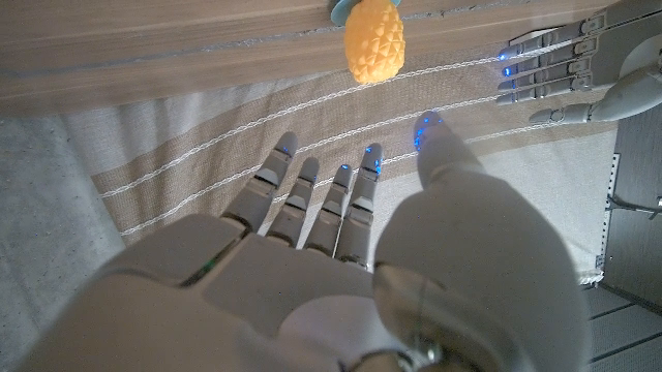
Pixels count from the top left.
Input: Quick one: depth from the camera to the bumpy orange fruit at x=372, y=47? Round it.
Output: 12 inches
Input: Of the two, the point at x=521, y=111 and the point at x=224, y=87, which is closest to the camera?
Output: the point at x=224, y=87
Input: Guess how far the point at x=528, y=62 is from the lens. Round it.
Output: 14 inches
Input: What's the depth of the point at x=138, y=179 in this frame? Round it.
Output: 24 inches
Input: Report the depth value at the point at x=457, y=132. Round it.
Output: 28 inches
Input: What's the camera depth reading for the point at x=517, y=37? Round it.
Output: 27 inches
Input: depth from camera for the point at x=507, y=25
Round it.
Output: 22 inches
